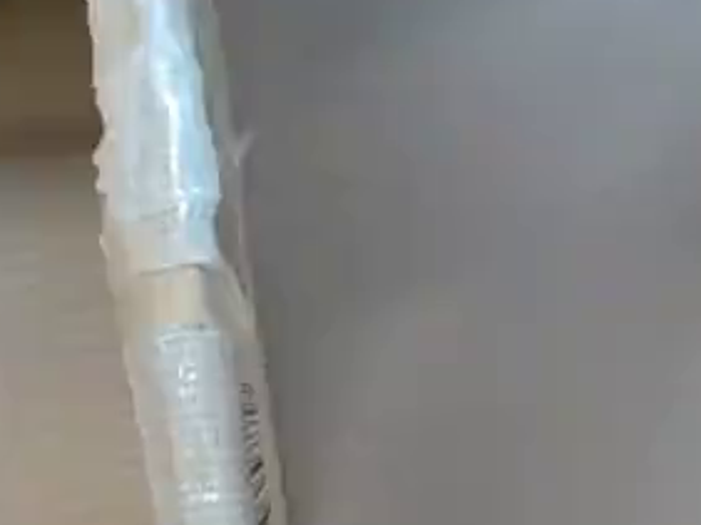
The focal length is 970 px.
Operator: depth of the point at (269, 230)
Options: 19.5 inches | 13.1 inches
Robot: 13.1 inches
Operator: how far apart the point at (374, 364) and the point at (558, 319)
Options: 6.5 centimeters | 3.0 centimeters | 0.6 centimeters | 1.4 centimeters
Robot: 6.5 centimeters
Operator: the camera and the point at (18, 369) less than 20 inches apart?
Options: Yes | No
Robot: Yes
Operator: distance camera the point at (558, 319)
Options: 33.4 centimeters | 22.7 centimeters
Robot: 33.4 centimeters
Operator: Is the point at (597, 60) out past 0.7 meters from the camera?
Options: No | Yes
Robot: No
